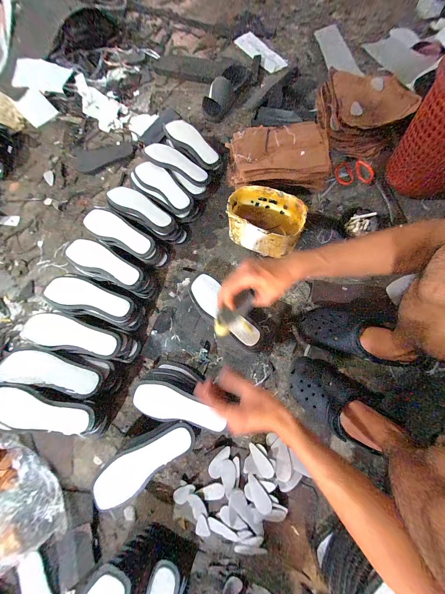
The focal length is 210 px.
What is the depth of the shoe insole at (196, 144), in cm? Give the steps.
Edges: (169, 122), (217, 169)
Physical span ≈ 20.9 cm
Apparent span = √((217 - 169)² + (169 - 122)²) = 67 px
Depth = focal length · physical span / apparent span = 210 · 20.9 / 67 = 65.5 cm
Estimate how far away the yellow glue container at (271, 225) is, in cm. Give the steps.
Edges: (225, 212), (307, 212)
Physical span ≈ 22.5 cm
Apparent span = 307 - 225 = 82 px
Depth = focal length · physical span / apparent span = 210 · 22.5 / 82 = 57.6 cm
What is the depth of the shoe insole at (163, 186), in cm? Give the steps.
Edges: (138, 164), (190, 212)
Physical span ≈ 20.9 cm
Apparent span = √((190 - 138)² + (212 - 164)²) = 71 px
Depth = focal length · physical span / apparent span = 210 · 20.9 / 71 = 61.8 cm
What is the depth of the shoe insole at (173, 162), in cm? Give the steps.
Edges: (145, 147), (210, 180)
Physical span ≈ 22.2 cm
Apparent span = √((210 - 145)² + (180 - 147)²) = 73 px
Depth = focal length · physical span / apparent span = 210 · 22.2 / 73 = 63.9 cm
